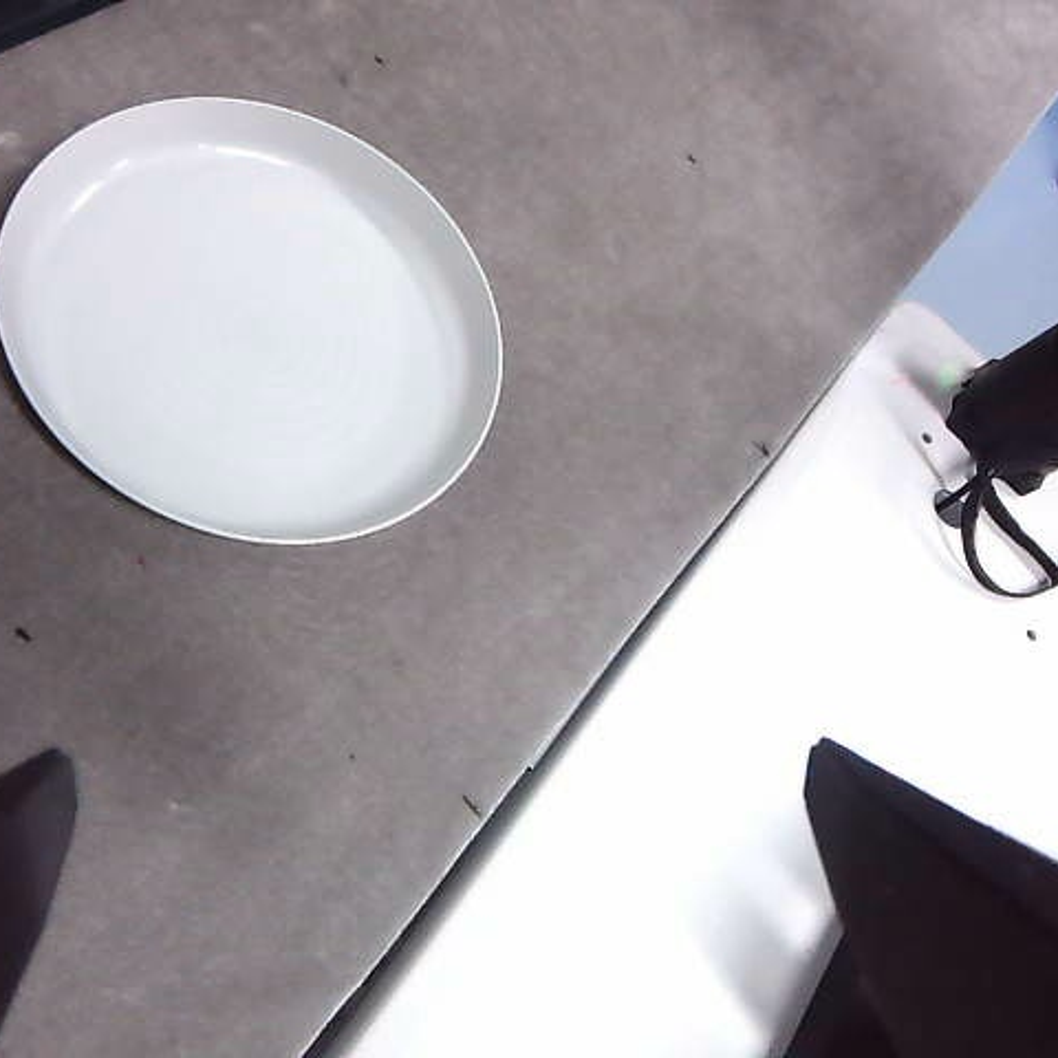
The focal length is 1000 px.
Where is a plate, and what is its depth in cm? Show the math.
Location: (247, 320)
Opposite edges: (14, 203), (483, 438)
Size in the image = √((483 - 14)² + (438 - 203)²) = 525 px
True size ≈ 18.7 cm
Depth = focal length · true size / size in the image = 1000 · 18.7 / 525 = 35.6 cm
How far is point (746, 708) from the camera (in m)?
0.405
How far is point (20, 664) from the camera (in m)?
0.313
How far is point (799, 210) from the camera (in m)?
0.530
